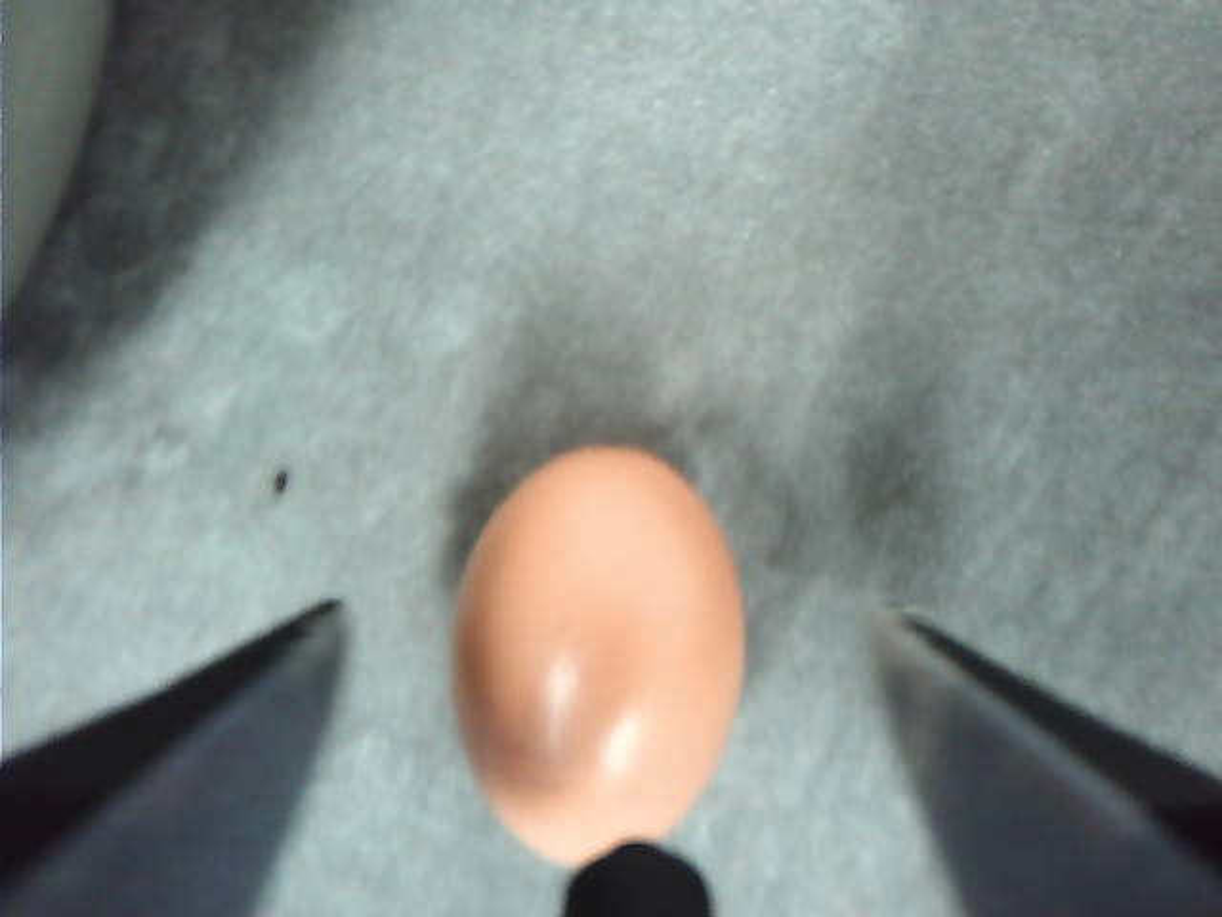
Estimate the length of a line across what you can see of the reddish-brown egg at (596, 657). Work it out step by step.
Actual size ≈ 4.2 cm
Edges: (453, 657), (743, 657)
Apparent size = 743 - 453 = 290 px
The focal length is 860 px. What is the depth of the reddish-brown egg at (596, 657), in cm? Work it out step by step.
Depth = focal length * actual size / apparent size = 860 * 4.2 / 290 = 12.5 cm
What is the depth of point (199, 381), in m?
0.155
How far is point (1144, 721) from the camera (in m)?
0.142
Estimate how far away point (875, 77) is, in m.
0.146
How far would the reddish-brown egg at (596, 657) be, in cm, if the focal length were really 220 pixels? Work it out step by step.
Depth = focal length * actual size / apparent size = 220 * 4.2 / 290 = 3.2 cm
